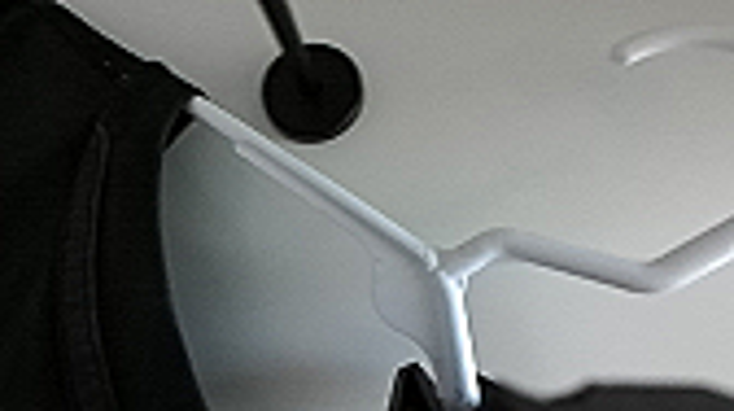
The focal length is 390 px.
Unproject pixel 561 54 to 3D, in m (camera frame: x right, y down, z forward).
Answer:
(0.086, -0.070, 0.168)

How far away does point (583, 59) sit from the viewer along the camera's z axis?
17.1 centimetres

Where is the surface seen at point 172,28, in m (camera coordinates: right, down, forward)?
(-0.081, -0.081, 0.167)

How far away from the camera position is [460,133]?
0.542 feet

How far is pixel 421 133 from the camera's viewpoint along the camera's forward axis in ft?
0.54

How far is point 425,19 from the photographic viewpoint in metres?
0.17

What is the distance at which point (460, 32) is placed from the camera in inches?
6.55

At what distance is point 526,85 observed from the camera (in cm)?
16.6

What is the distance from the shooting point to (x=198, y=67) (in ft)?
0.54

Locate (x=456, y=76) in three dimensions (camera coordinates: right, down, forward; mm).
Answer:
(40, -59, 165)

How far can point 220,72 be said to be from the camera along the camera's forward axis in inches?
6.52

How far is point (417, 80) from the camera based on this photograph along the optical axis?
0.17 metres
